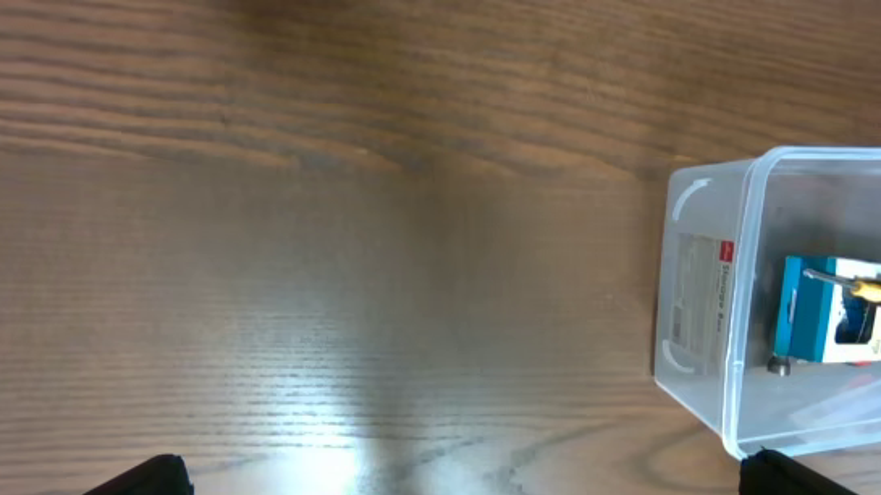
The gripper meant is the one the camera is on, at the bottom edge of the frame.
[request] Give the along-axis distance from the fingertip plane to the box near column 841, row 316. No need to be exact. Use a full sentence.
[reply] The box near column 841, row 316 lies ahead of the gripper tips, along the gripper axis, by 10 inches.
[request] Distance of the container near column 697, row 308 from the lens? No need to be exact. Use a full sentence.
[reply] Relative to the camera, the container near column 697, row 308 sits at a depth of 13 inches.
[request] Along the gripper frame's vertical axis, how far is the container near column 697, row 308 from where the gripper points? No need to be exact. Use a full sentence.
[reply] The up/down move of the end effector in its own frame that lines it up with the container near column 697, row 308 is 3 inches down.
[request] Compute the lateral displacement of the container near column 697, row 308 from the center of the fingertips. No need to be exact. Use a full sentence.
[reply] For the fingers to line up with the container near column 697, row 308, the hand should shift 5 inches to the right.
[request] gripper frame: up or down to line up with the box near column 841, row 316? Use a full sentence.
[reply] In the tool frame, pointing straight at the box near column 841, row 316 requires the gripper to move down.
